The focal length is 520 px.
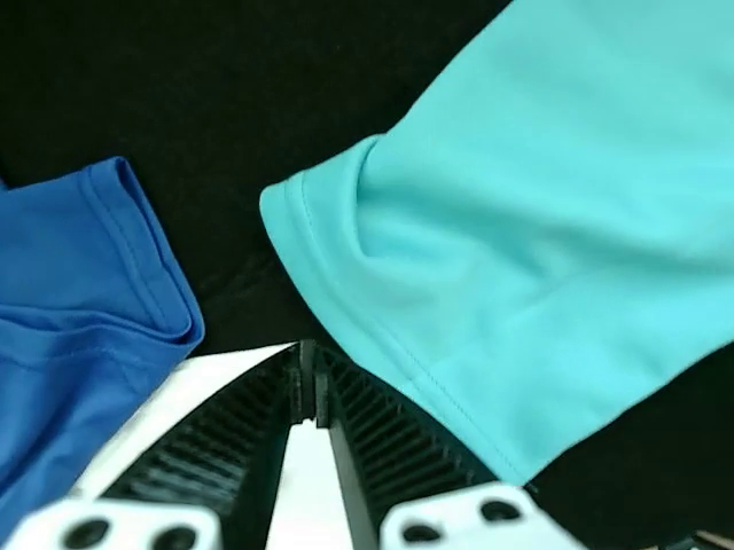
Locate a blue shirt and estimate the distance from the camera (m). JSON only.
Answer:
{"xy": [82, 297], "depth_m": 0.227}

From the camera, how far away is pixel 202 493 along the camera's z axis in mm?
79

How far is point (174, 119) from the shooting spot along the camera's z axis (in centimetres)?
20.1

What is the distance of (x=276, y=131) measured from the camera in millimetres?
199

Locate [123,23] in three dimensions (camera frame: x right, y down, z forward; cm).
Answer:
(-8.4, -8.9, 19.1)

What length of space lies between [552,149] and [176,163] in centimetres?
14.3

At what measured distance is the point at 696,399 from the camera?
20.4cm

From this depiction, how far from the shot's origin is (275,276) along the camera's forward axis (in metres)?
0.22

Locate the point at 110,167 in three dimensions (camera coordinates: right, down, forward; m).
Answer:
(-0.096, -0.039, 0.207)

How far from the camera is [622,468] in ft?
0.71

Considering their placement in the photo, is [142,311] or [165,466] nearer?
[165,466]

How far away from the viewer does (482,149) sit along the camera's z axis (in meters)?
0.19

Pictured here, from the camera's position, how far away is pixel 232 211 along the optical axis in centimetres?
21.2

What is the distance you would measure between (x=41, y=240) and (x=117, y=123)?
6.2cm

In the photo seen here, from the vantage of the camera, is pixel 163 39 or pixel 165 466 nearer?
pixel 165 466

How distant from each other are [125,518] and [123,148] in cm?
17.0

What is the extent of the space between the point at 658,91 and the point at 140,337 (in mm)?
220
